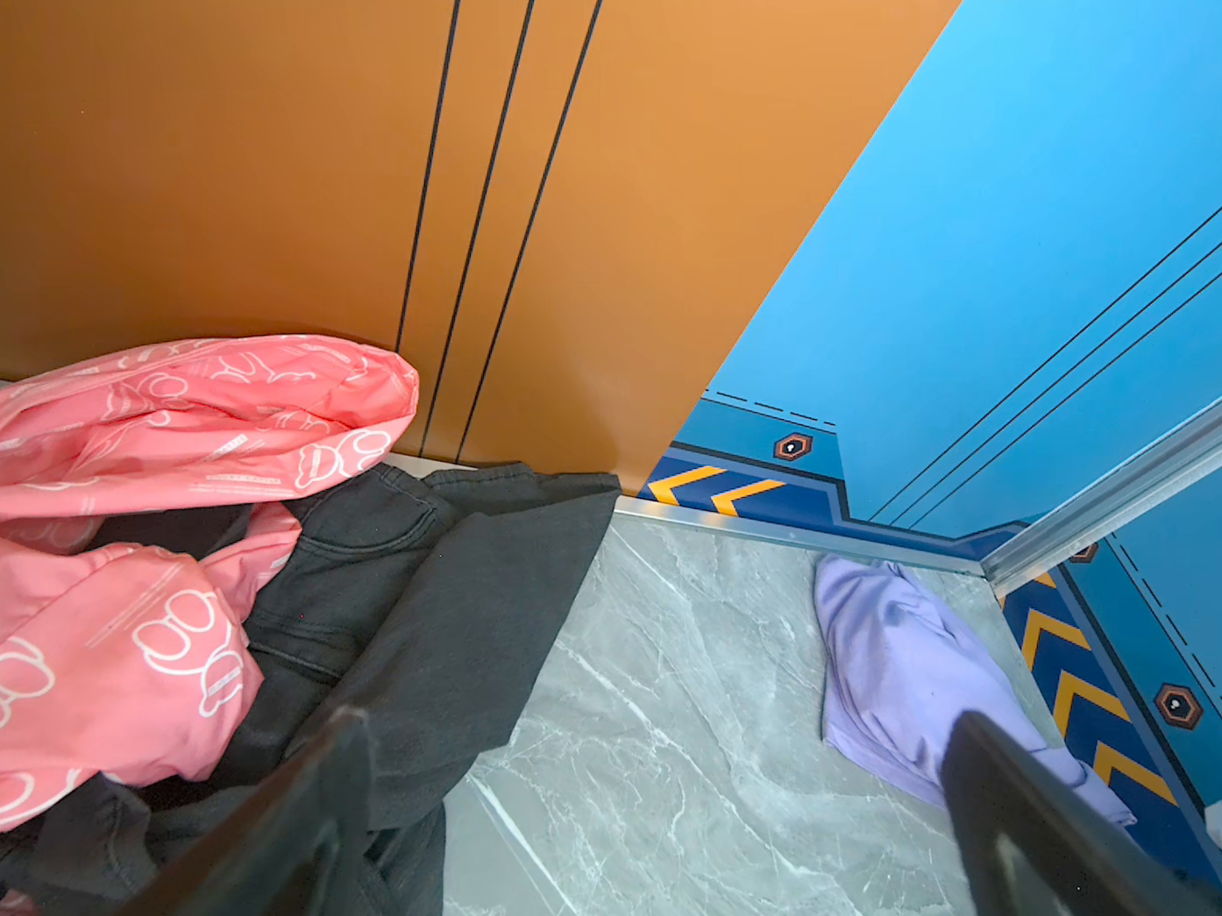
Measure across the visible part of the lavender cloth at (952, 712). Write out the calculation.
True size ~ 17.4 cm
Edges: (879, 777), (1001, 670)
Size in pixels = sqrt((1001 - 879)**2 + (777 - 670)**2) = 162 px
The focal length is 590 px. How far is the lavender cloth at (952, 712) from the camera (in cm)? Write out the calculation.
Distance from the camera = focal length * true size / size in pixels = 590 * 17.4 / 162 = 63.4 cm
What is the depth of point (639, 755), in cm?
48.9
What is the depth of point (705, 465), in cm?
66.1
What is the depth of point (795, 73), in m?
0.38
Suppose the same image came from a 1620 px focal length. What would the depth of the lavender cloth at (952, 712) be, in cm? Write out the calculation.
Distance from the camera = focal length * true size / size in pixels = 1620 * 17.4 / 162 = 174.0 cm
